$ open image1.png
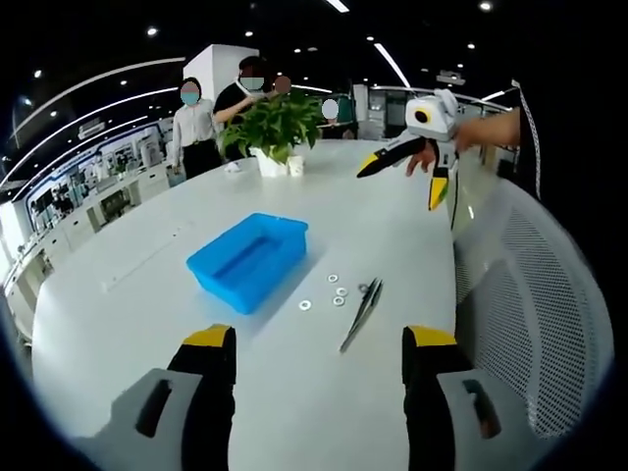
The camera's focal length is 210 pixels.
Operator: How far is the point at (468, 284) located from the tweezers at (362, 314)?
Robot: Roughly 7.5 inches.
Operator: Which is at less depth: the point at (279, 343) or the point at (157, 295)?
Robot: The point at (279, 343) is closest.
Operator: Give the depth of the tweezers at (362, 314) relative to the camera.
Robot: The tweezers at (362, 314) sit about 9.3 inches away.
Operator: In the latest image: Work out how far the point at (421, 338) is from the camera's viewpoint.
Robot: The camera is 3.4 inches from the point at (421, 338).
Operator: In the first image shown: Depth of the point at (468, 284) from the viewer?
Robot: The camera is 10.4 inches from the point at (468, 284).
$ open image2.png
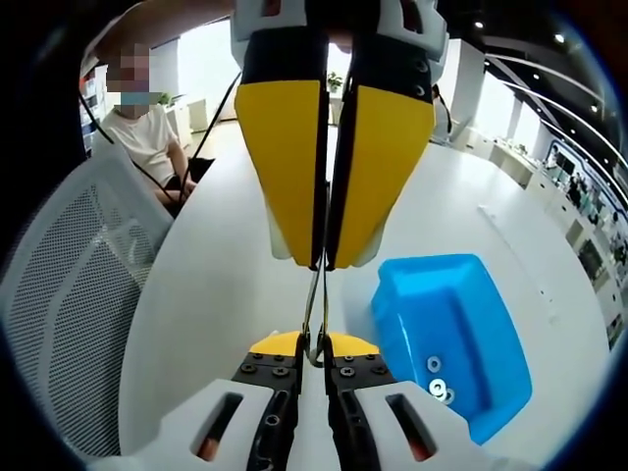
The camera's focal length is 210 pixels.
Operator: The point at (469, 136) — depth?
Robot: The camera is 95.6 inches from the point at (469, 136).
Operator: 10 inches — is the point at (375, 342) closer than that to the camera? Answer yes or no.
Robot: Yes
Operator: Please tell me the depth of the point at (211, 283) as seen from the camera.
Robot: Around 7.5 inches.
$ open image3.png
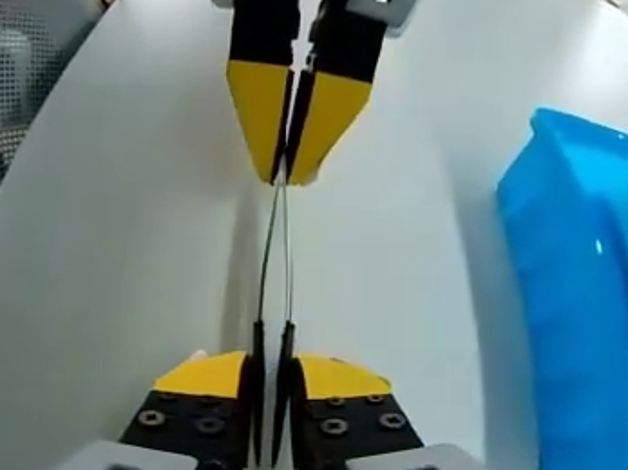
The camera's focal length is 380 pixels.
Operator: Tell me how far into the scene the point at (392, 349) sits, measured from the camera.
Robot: About 5.5 inches from the camera.
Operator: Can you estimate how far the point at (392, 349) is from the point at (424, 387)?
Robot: About 0.8 inches apart.
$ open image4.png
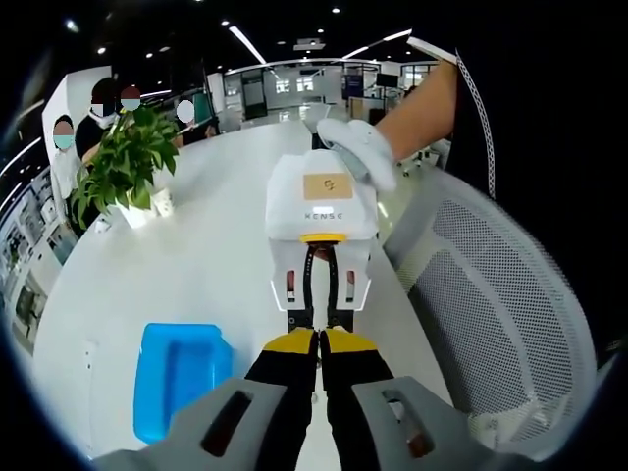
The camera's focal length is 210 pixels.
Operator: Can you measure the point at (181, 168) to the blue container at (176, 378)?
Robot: approx 37.9 inches
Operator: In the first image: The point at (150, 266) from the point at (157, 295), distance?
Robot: Approximately 4.4 inches.
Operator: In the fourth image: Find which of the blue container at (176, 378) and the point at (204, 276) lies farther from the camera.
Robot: Looks like the point at (204, 276).
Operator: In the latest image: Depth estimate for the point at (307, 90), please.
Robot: About 177.9 inches.
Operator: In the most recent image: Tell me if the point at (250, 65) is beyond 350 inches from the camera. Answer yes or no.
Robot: No
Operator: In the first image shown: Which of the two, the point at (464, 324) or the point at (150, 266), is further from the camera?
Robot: It's the point at (150, 266).
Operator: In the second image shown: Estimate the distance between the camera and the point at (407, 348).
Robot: I'd estimate 4.5 inches.
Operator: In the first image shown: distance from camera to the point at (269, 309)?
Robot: I'd estimate 9.9 inches.
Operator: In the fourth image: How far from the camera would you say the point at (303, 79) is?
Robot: About 169.1 inches from the camera.
